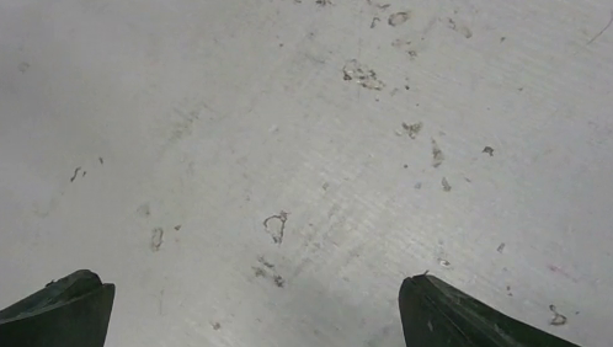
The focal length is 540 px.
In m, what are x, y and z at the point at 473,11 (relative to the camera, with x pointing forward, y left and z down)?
(0.251, -0.074, -0.072)

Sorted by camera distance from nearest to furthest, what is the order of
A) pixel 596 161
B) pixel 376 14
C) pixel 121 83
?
pixel 596 161 → pixel 376 14 → pixel 121 83

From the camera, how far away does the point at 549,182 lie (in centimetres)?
22.0

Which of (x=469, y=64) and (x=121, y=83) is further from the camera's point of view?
(x=121, y=83)

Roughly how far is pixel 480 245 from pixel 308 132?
3.54 inches

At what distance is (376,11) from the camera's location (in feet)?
0.861

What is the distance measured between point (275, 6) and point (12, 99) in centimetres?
16.0

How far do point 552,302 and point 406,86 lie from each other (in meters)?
0.108

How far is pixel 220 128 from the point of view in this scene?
0.261m

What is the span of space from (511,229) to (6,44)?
0.295 meters

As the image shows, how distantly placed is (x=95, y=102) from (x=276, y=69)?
10.1 cm

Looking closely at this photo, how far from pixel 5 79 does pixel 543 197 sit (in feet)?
0.954

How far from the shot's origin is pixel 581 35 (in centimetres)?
23.7

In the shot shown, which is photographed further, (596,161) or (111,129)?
(111,129)

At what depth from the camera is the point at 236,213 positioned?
0.245m

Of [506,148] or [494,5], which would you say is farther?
[494,5]

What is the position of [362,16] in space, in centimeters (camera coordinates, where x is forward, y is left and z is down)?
(26.3, -2.6, -7.4)

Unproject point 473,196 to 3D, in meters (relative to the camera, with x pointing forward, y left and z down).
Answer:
(0.224, -0.068, 0.010)

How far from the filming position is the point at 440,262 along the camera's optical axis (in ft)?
0.717

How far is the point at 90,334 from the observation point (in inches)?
5.06

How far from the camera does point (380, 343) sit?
8.39 inches

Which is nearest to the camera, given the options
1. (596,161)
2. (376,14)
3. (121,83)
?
(596,161)

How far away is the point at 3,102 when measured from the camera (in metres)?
0.300
